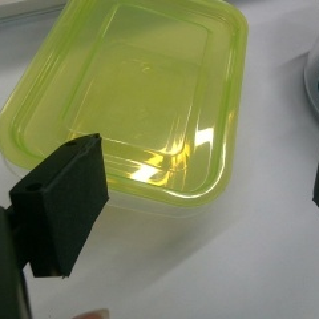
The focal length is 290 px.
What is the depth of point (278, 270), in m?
0.174
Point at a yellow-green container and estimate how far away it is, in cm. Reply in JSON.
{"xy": [129, 93], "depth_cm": 20.9}
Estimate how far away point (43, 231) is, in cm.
7.0
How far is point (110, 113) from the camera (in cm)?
19.8
